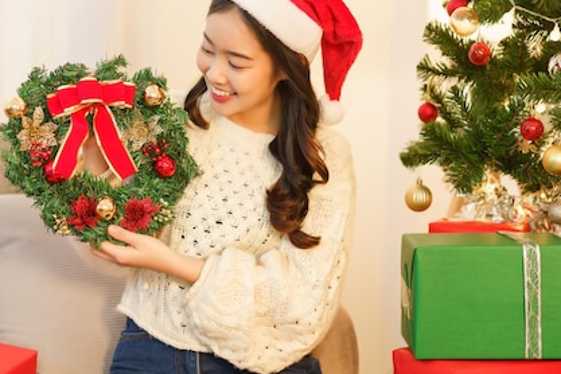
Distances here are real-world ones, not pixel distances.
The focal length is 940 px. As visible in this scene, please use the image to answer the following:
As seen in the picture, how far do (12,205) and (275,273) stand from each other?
2.07ft

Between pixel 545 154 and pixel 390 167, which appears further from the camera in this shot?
pixel 390 167

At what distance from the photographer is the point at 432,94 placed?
6.40ft

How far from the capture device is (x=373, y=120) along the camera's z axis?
10.5 feet

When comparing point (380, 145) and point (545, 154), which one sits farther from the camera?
point (380, 145)

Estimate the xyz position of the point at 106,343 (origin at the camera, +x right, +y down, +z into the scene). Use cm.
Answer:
(-34, 31, 185)

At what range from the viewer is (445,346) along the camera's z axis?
1701 mm

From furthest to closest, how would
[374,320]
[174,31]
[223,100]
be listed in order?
[374,320] > [174,31] > [223,100]

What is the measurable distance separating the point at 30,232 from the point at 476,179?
91 cm

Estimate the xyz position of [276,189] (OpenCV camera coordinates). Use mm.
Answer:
(-8, 4, 1741)

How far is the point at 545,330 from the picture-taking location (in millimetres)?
1696

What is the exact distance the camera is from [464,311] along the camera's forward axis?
169 cm

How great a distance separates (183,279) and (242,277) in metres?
0.11

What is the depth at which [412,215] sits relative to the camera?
10.6 ft

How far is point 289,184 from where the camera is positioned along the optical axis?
5.71 ft

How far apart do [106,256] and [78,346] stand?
1.08 feet

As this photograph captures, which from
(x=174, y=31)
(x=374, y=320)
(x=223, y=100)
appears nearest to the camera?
(x=223, y=100)

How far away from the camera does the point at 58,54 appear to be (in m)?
2.52

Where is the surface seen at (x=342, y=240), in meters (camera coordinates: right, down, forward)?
(0.12, 0.10, 1.76)

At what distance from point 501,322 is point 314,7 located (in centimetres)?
66

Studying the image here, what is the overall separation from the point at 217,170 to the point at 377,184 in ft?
5.06

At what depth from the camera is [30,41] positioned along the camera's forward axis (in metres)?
2.46
